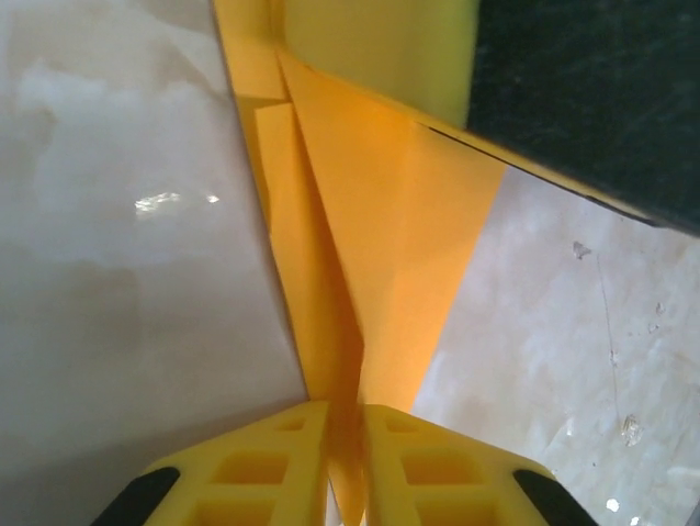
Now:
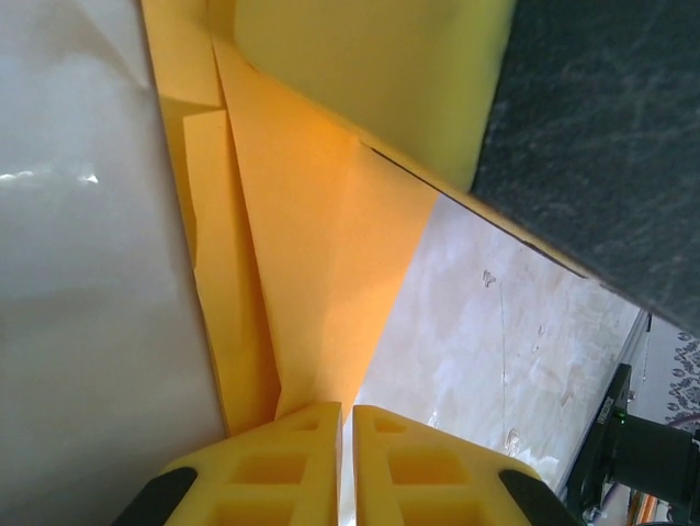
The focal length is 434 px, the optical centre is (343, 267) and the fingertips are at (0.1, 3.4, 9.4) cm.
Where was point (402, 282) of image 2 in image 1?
[472, 253]
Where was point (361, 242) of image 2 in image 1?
[424, 217]
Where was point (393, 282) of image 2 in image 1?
[461, 253]
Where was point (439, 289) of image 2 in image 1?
[520, 261]
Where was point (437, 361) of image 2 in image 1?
[523, 335]
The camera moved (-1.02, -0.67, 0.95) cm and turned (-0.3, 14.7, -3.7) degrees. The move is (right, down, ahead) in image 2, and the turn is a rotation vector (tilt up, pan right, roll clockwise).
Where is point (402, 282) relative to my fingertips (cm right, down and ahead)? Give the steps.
Same point in image 1: (472, 253)
Lens distortion: small
With the camera's turn undone = (472, 253) rotated by (0.3, -14.7, 3.7) degrees = (358, 256)
Shift in x = 358 - 402 = -44 px
Pixels from centre = 358 - 343 = 15 px
Depth = (focal length × move right - pixels from centre × move ahead) / shift = (434 × (-1.02) - 15 × 0.95) / (-44) = (-442.68 - 14.25) / (-44) = -456.93 / (-44) = 10.4 cm
Right of the camera = (x - centre x) × depth / focal length = (402 - 343) × 10.4 / 434 = 1.4 cm
Down from the camera = (y - centre y) × depth / focal length = (282 - 267) × 10.4 / 434 = 0.4 cm
From the fingertips = (right, down, depth) - fingertips = (1.4, 0.4, 10.4) - (0.1, 3.4, 9.4) = (1.3, -3.0, 1.0) cm
Between the fingers? no
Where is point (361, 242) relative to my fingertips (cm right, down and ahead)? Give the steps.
Same point in image 1: (424, 217)
Lens distortion: small
With the camera's turn undone = (424, 217) rotated by (0.3, -14.7, 3.7) degrees = (315, 217)
Shift in x = 315 - 361 = -46 px
Pixels from centre = 315 - 343 = -28 px
Depth = (focal length × move right - pixels from centre × move ahead) / shift = (434 × (-1.02) - (-28) × 0.95) / (-46) = (-442.68 - (-26.6)) / (-46) = -416.08 / (-46) = 9.0 cm
Right of the camera = (x - centre x) × depth / focal length = (361 - 343) × 9.0 / 434 = 0.4 cm
Down from the camera = (y - centre y) × depth / focal length = (242 - 267) × 9.0 / 434 = -0.5 cm
From the fingertips = (right, down, depth) - fingertips = (0.4, -0.5, 9.0) - (0.1, 3.4, 9.4) = (0.3, -3.9, -0.4) cm
Between the fingers? no
